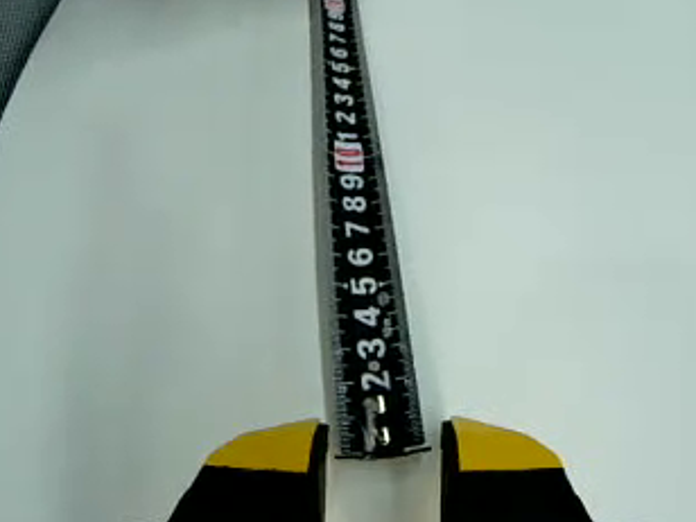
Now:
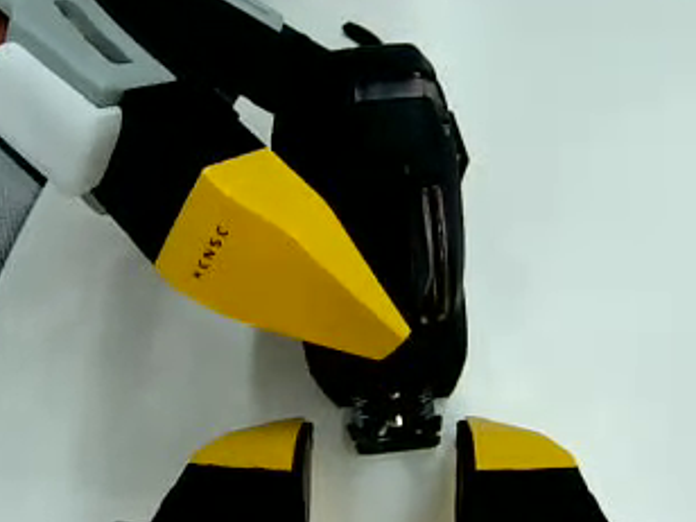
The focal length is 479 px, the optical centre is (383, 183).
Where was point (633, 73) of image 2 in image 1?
out of view
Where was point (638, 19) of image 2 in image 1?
out of view
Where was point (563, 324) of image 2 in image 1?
out of view
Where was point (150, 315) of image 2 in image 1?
out of view
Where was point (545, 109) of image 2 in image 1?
out of view
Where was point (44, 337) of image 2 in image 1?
out of view
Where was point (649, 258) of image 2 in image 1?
out of view
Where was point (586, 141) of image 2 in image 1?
out of view
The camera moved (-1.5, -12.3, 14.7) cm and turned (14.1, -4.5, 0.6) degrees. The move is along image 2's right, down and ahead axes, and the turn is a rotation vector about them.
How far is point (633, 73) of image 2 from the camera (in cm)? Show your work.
Same point in image 1: out of view, so can't triangulate
Depth by eye: about 26.9 cm
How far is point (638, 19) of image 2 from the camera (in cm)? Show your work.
Same point in image 1: out of view, so can't triangulate
Depth by eye: about 33.0 cm
